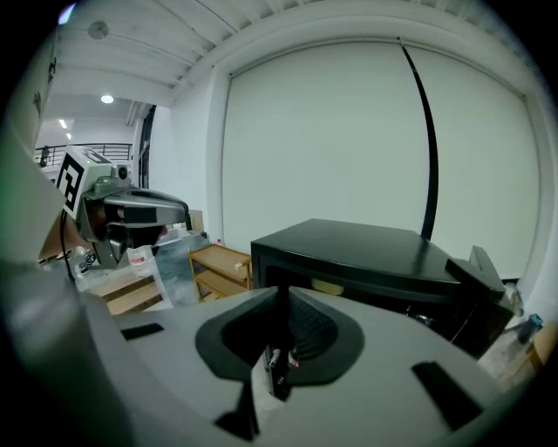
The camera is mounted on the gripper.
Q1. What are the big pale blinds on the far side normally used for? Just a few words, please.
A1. Blocking or softening daylight

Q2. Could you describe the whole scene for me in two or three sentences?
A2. This is a wide, fisheye view of a bright room with white walls and large pale coverings across the far side. A dark, box-like appliance with its door open sits on a light grey surface, with black gripper parts in the foreground. On the left there is another device carrying a black-and-white marker, with a wooden shelf or cart and some clutter behind it.

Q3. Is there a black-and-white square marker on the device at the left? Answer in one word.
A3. Yes

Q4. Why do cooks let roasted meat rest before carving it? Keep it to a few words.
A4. So it keeps its juices

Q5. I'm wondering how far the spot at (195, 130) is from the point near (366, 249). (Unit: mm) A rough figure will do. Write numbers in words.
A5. one thousand seven hundred ninety-one millimetres

